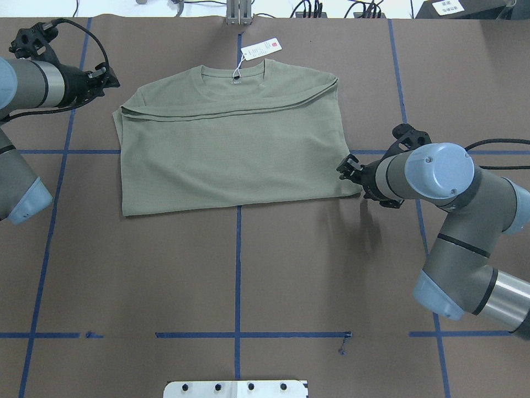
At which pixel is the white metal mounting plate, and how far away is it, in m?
(268, 388), 0.709 m
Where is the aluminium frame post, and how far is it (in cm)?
(238, 12), 99.2 cm
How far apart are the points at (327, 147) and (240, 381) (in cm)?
52.0
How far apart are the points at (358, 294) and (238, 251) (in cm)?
26.1
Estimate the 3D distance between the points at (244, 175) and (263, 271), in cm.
21.4
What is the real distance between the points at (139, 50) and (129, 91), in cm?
12.5
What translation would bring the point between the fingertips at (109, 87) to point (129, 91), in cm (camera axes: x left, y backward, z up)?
-0.4, -12.7, 2.6
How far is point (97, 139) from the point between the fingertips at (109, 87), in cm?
13.6
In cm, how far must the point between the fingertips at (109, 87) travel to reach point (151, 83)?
15.0
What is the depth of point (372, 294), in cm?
78.9
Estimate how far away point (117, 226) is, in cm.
83.0
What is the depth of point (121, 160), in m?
0.863
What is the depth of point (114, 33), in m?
1.017
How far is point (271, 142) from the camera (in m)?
0.886
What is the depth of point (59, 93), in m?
0.637
